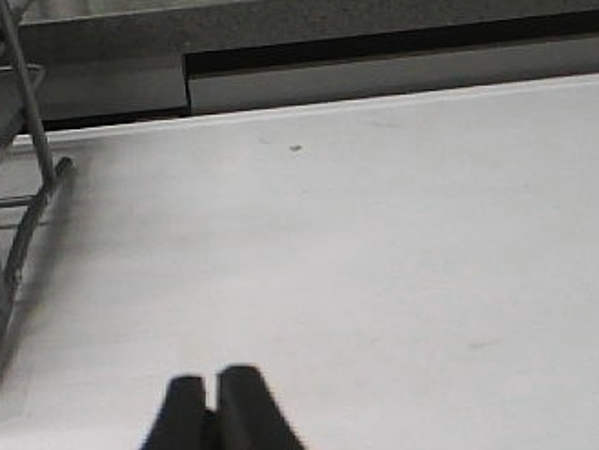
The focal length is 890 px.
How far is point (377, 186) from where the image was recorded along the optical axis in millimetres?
615

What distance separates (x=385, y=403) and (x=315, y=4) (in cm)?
39.8

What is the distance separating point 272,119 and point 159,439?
2.135ft

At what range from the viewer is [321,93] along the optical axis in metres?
0.763

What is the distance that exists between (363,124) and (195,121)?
5.50 inches

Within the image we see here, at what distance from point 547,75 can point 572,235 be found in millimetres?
268

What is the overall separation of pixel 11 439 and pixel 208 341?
0.110 metres

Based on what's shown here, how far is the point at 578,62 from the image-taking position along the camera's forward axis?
76.8 centimetres

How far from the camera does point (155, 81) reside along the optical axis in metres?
0.741

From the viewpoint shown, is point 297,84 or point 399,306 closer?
point 399,306

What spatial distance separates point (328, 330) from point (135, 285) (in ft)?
0.404

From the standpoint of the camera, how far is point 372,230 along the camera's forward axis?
562 millimetres

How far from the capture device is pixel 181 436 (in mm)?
94

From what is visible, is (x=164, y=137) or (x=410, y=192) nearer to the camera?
(x=410, y=192)

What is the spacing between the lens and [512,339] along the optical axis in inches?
17.87

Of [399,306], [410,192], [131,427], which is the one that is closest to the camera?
[131,427]

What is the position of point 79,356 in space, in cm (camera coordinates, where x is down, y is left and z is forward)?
(6.8, 11.4, 46.0)

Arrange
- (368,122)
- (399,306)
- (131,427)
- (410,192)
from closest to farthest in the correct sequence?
(131,427)
(399,306)
(410,192)
(368,122)

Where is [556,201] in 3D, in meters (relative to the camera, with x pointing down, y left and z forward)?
(-0.015, -0.158, 0.581)

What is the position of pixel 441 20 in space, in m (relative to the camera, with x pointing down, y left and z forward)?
(-0.164, -0.113, 0.735)

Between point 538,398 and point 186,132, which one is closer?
point 538,398

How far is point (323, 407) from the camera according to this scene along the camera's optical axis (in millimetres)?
416

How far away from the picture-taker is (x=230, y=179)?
64.0 centimetres
